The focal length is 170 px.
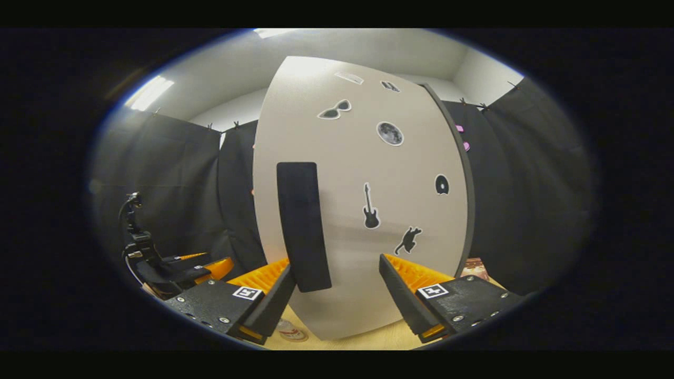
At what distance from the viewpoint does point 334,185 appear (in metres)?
0.166

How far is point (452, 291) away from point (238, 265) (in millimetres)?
1262

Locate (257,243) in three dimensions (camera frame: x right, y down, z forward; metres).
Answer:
(-0.528, 0.375, 0.968)

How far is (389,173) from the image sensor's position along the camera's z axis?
0.619ft

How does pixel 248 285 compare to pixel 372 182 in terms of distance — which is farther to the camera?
pixel 372 182

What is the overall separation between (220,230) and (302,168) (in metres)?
1.148

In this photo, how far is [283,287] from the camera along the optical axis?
3.82 inches

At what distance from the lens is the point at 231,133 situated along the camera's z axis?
1000 millimetres

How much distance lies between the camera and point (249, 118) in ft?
5.105

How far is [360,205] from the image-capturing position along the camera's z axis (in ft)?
0.568

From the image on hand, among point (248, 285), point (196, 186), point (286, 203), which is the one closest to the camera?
point (248, 285)

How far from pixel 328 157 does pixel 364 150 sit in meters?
0.043

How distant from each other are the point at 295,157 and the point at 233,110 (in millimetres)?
2185

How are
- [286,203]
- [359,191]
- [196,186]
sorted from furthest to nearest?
1. [196,186]
2. [359,191]
3. [286,203]

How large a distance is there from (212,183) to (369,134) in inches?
45.67

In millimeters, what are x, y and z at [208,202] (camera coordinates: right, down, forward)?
(-864, 66, 876)

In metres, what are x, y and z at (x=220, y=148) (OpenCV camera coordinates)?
(-0.864, -0.381, 0.973)

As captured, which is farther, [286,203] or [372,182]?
[372,182]

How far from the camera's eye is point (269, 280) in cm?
10.0

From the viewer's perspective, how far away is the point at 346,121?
0.178 meters

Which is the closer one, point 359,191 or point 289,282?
point 289,282

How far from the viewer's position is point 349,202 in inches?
6.68

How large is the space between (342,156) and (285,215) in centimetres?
9.2
